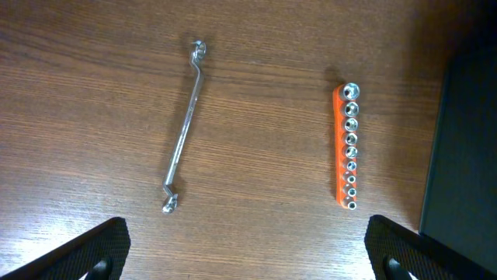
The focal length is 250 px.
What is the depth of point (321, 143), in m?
0.253
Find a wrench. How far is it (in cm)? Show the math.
Location: (197, 54)
Edges: (166, 213), (202, 42)
Apparent size = sqrt((202 - 166)^2 + (213 - 42)^2) = 175 px
Physical size: about 16.4 cm
Depth = focal length * physical size / apparent size = 250 * 16.4 / 175 = 23.4 cm
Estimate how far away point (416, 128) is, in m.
0.257
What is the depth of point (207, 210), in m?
0.253
